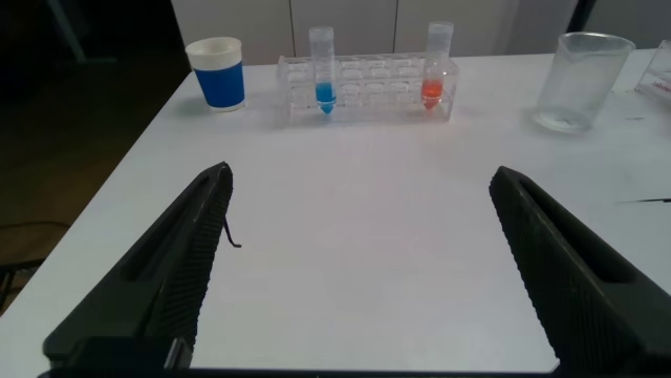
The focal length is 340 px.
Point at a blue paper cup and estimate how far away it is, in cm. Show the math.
Pixel: (215, 53)
Edge pixels: (212, 37), (218, 111)
Span in the image = √((218 - 212)² + (111 - 37)²) = 74 px
Physical span ≈ 10.9 cm
Distance from the camera = focal length × physical span / span in the image = 340 × 10.9 / 74 = 50.1 cm
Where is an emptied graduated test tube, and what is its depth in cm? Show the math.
Pixel: (322, 32)
Edge pixels: (320, 26), (326, 112)
Span in the image = √((326 - 320)² + (112 - 26)²) = 86 px
Physical span ≈ 10.8 cm
Distance from the camera = focal length × physical span / span in the image = 340 × 10.8 / 86 = 42.7 cm
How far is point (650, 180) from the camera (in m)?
0.369
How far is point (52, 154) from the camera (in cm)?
182.0
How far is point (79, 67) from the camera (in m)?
2.699
